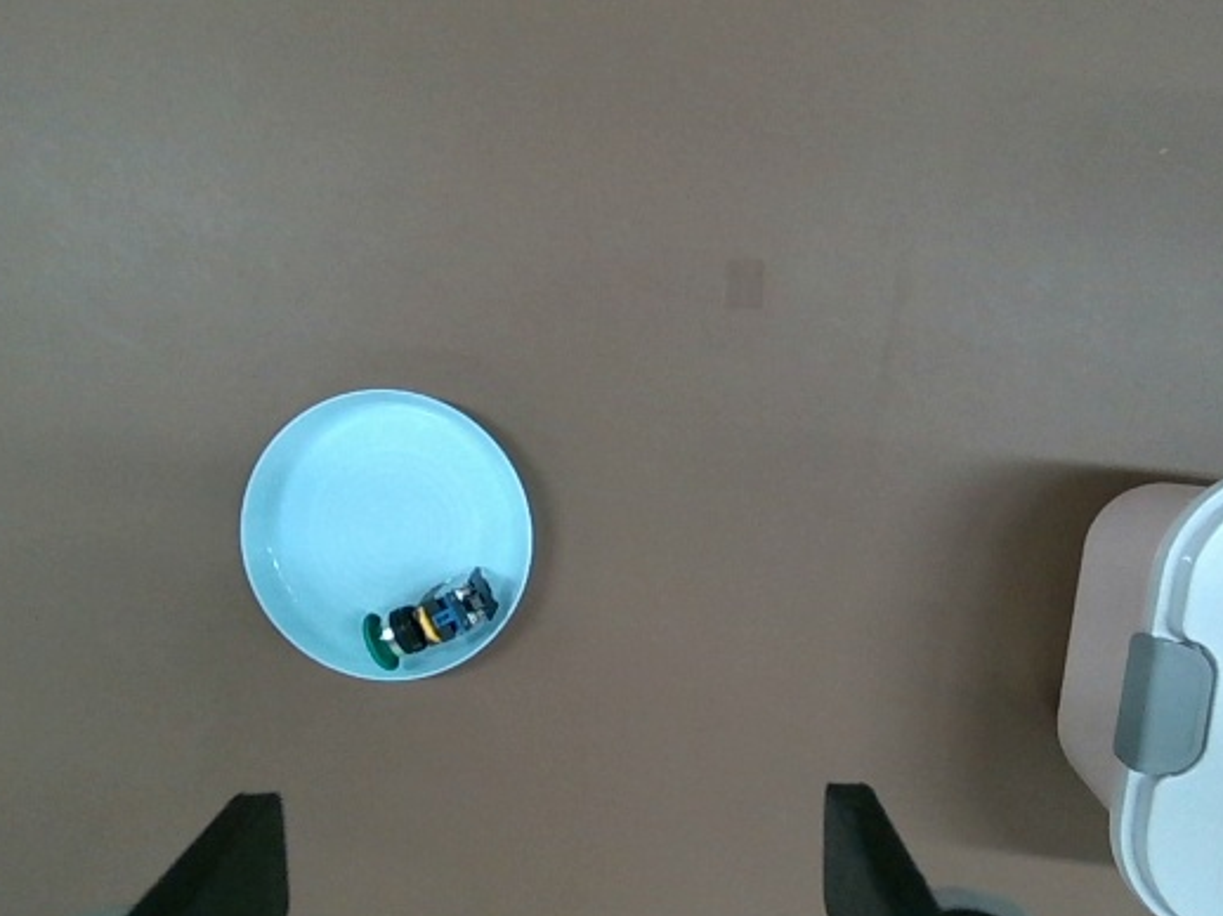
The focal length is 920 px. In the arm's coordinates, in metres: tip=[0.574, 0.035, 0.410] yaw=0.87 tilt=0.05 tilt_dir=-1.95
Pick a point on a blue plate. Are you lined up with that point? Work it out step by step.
Blue plate: at (383, 492)
Where the gripper would land: (634, 490)
Error right in the picture ≈ -0.160 m
Error up in the picture ≈ 0.001 m
Picture right, in the arm's axes = (cos(yaw), sin(yaw)) = (cos(0.87), sin(0.87)) = (0.645, 0.764)
Picture up, in the arm's axes = (-sin(yaw), cos(yaw)) = (-0.764, 0.645)
Move = error right · picture right + error up · picture up = -0.160 · (0.645, 0.764) + 0.001 · (-0.764, 0.645) = (-0.104, -0.122) m
Goal = tip + move = (0.574, 0.035) + (-0.104, -0.122) = (0.470, -0.087) m
Length of the move = √((-0.104)² + (-0.122)²) = 0.160 m
Lined up (within 0.02 m)? 0.160 ≥ 0.02, so no
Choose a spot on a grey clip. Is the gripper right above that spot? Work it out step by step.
Grey clip: at (1169, 676)
Where the gripper would land: (634, 490)
Error right in the picture ≈ 0.254 m
Error up in the picture ≈ -0.068 m
Picture right, in the arm's axes = (cos(yaw), sin(yaw)) = (cos(0.87), sin(0.87)) = (0.645, 0.764)
Picture up, in the arm's axes = (-sin(yaw), cos(yaw)) = (-0.764, 0.645)
Move = error right · picture right + error up · picture up = 0.254 · (0.645, 0.764) + (-0.068) · (-0.764, 0.645) = (0.216, 0.150) m
Goal = tip + move = (0.574, 0.035) + (0.216, 0.150) = (0.790, 0.185) m
Length of the move = √(0.216² + 0.150²) = 0.263 m
Lined up (within 0.02 m)? 0.263 ≥ 0.02, so no
